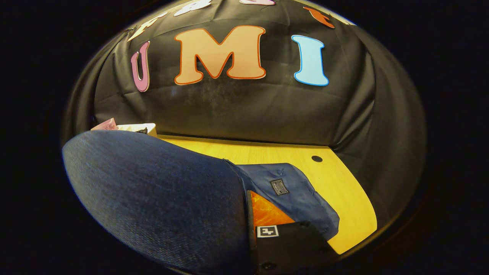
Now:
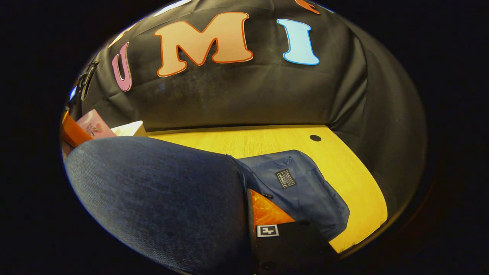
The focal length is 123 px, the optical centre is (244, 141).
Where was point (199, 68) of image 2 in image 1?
[214, 81]
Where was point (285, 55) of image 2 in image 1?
[296, 74]
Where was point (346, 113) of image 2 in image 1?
[350, 134]
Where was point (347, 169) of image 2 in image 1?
[343, 190]
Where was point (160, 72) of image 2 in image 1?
[177, 80]
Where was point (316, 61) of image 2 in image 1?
[325, 82]
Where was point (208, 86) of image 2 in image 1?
[221, 100]
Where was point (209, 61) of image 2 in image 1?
[224, 75]
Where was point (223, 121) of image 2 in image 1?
[231, 134]
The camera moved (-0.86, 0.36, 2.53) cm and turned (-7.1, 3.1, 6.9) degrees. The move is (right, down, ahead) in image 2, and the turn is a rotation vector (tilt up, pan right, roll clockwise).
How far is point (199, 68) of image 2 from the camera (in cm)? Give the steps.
Match in image 1: (214, 81)
Lens distortion: too large to triangulate
Estimated depth: about 34.9 cm
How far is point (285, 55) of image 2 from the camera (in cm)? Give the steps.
Match in image 1: (296, 74)
Lens distortion: too large to triangulate
Estimated depth: about 34.7 cm
